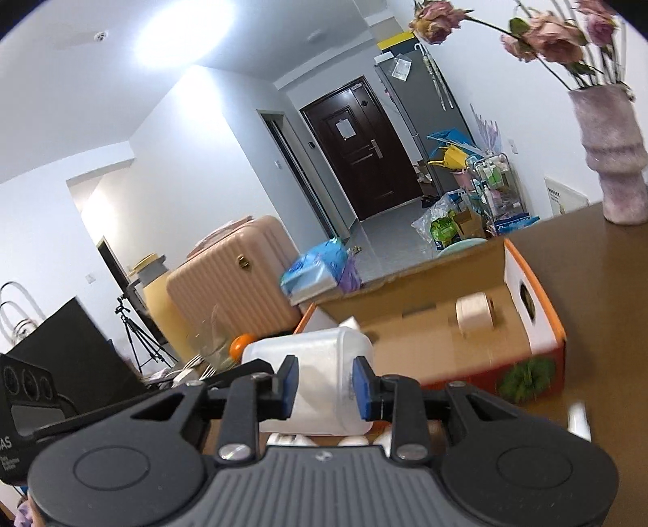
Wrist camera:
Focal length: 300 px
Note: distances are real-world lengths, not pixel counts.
Between the spot at pixel (250, 124) and the spot at pixel (265, 200), the distance is 3.2 feet.
In this photo, of the spot at pixel (346, 282) and the spot at pixel (268, 101), the one closer to the camera is the spot at pixel (346, 282).
The real-world distance between the spot at pixel (204, 132) and the spot at pixel (156, 205) is approximately 3.7 feet.
